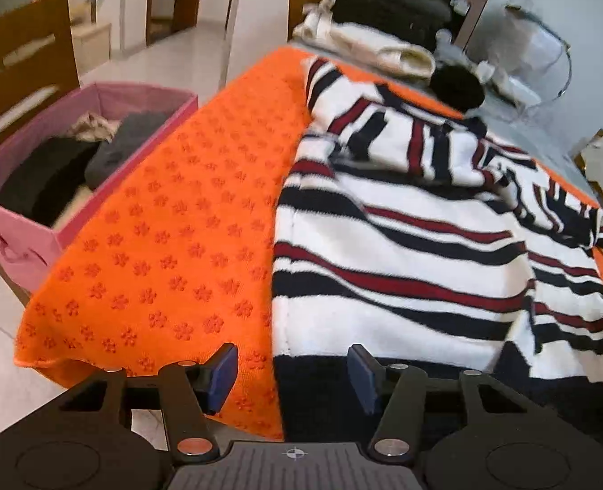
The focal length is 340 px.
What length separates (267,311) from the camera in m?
0.201

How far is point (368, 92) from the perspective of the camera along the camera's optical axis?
451 mm

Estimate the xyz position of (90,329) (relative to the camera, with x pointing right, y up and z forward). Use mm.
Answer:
(-128, -49, 171)

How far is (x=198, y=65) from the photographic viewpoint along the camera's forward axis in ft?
7.087

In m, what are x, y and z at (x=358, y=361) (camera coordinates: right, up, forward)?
(0.021, -0.041, 0.115)

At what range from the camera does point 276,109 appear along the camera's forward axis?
1.206ft

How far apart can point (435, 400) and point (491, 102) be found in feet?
2.970

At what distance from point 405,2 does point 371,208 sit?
1.818 ft

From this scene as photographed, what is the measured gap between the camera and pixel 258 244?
0.768 feet

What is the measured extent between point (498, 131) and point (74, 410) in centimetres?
74.7

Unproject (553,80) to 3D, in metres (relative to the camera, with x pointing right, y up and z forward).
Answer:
(0.762, 0.518, 0.716)

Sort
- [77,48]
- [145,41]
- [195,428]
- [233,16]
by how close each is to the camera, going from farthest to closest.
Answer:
1. [145,41]
2. [77,48]
3. [233,16]
4. [195,428]

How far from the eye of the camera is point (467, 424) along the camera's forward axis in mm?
62

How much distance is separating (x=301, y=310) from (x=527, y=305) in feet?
0.617

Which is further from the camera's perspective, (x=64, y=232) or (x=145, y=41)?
(x=145, y=41)

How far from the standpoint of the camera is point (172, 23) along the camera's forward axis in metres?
2.857

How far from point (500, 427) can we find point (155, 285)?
7.59 inches

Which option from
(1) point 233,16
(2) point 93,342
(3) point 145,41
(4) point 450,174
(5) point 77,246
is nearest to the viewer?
(2) point 93,342

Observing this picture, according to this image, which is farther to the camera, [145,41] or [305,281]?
[145,41]

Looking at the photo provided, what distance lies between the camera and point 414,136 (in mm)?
342

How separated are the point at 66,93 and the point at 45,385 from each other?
801 mm

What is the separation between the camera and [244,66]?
128.8 centimetres

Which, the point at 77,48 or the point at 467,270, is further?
the point at 77,48
